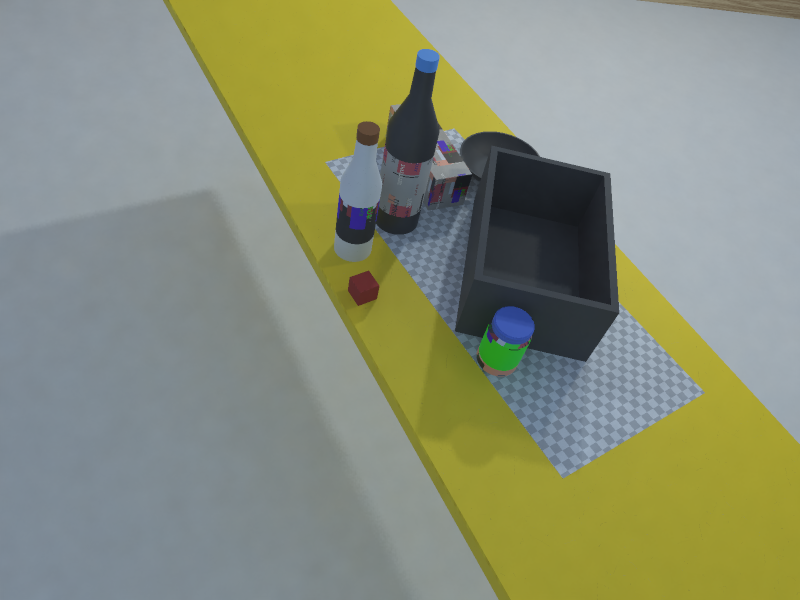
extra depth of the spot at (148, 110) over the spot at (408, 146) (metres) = 1.183
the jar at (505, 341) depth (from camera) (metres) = 0.842
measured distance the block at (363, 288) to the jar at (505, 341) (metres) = 0.223
